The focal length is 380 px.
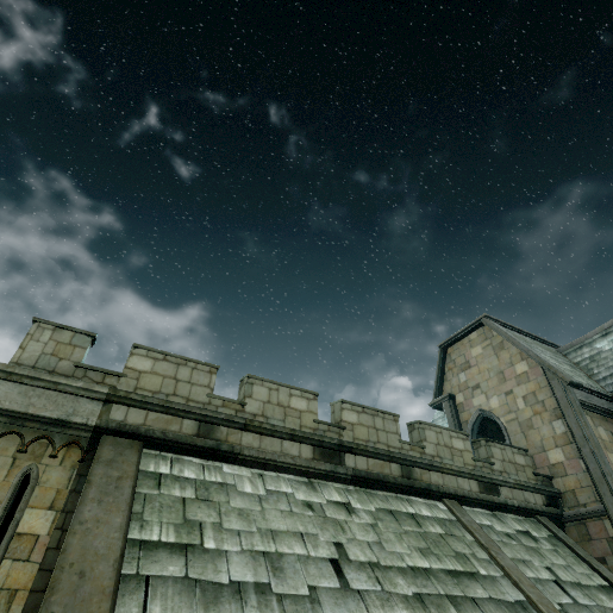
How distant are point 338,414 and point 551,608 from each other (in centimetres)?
616

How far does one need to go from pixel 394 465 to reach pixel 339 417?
6.75ft

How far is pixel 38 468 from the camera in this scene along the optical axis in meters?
7.46

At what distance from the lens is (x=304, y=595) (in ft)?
21.7

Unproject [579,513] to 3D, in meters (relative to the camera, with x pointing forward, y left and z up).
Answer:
(13.21, -9.10, -6.90)

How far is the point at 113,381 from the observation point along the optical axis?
8.75m

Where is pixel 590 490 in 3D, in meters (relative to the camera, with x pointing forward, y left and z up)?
(13.24, -9.56, -6.18)

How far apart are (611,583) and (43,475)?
14414 mm

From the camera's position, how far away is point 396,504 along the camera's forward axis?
34.5 ft

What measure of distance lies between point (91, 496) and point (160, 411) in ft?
7.79

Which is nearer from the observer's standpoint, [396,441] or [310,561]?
[310,561]

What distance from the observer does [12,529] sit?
6858 mm

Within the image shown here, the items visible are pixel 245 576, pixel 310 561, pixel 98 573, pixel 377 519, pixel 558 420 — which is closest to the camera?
pixel 98 573

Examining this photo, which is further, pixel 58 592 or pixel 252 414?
pixel 252 414

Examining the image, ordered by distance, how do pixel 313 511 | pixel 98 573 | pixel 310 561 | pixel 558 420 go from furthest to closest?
pixel 558 420 → pixel 313 511 → pixel 310 561 → pixel 98 573

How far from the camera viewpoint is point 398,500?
10.7m

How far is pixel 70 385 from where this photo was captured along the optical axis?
8.14 metres

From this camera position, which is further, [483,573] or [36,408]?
[483,573]

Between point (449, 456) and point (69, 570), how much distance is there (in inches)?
418

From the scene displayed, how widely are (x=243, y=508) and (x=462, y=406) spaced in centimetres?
1417

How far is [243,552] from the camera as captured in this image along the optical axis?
273 inches

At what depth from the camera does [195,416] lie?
914cm

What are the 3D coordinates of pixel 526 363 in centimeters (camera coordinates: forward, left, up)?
(1658, -947, -245)
